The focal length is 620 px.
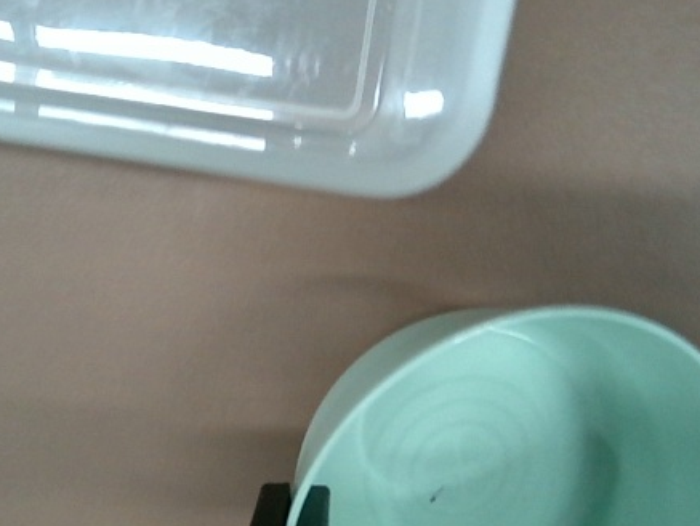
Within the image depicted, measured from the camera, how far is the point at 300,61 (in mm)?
185

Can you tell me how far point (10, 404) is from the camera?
201 millimetres

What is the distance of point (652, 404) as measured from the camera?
0.541 ft

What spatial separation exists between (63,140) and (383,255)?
0.102 m

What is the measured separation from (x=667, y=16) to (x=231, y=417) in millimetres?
179

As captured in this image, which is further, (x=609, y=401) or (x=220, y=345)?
(x=220, y=345)

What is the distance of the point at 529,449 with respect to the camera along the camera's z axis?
18.9 cm

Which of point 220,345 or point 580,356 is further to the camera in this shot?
point 220,345

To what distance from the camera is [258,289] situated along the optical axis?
196 mm

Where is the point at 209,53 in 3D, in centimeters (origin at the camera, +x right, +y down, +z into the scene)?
(-4.1, -6.1, 18.4)

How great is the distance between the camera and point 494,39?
18.3 cm

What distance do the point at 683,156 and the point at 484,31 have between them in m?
0.071

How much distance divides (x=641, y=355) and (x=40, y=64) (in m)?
0.185

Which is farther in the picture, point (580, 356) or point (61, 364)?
point (61, 364)

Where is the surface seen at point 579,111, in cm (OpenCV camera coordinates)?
(6.8, -4.5, 18.9)

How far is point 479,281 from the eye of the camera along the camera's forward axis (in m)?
0.197

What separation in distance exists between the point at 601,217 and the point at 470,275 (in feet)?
0.143

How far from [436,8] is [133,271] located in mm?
119

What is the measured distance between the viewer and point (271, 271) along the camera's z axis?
0.195 m

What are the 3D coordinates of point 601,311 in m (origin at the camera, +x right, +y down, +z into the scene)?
(0.058, 0.011, 0.144)

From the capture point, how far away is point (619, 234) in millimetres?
196
